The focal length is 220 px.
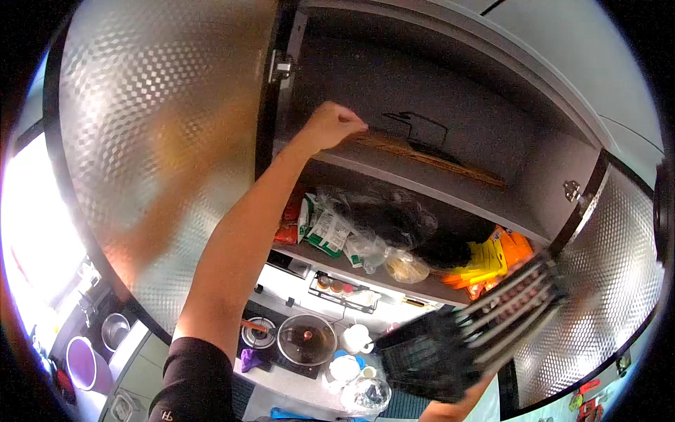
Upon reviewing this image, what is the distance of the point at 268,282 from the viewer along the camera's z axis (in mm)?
1404

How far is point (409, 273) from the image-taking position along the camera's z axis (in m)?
0.533

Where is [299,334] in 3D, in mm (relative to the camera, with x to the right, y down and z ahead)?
(-242, 730, 1152)

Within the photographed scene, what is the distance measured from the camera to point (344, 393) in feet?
2.737

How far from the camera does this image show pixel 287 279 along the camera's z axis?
1.479 m

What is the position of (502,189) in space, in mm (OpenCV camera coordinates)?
(475, -71, 500)

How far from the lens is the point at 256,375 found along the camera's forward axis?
928 mm

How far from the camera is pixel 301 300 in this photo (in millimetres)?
1326

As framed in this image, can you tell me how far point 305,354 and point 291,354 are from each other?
0.082m

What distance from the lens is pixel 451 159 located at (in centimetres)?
50.1

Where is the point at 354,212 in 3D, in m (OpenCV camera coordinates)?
(0.042, -0.004, 0.608)

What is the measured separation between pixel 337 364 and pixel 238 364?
23.45 inches

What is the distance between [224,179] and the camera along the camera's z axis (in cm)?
45.3

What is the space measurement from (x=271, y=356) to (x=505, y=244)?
1.253 m

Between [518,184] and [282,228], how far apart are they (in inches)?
29.20

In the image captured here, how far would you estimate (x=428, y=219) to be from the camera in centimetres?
63.8
